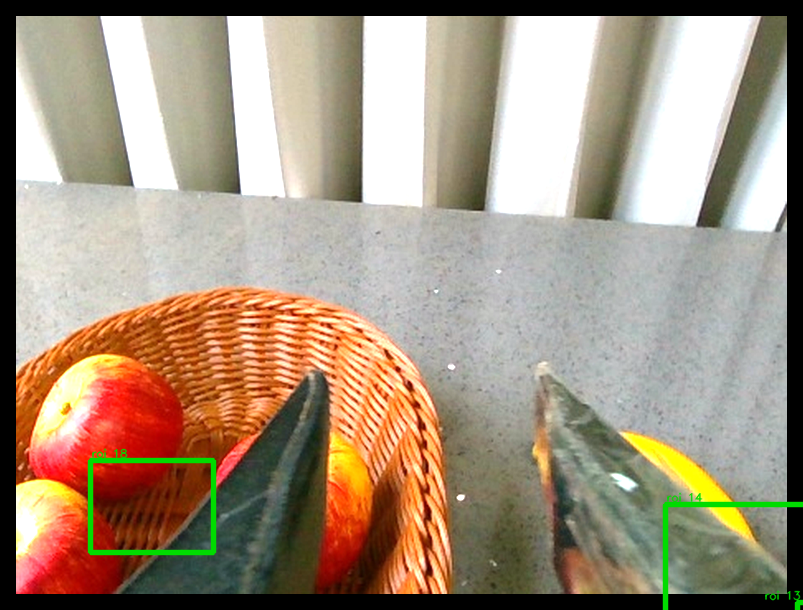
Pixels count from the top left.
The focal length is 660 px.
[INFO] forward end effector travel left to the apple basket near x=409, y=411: 173 mm
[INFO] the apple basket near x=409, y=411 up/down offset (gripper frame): 170 mm down
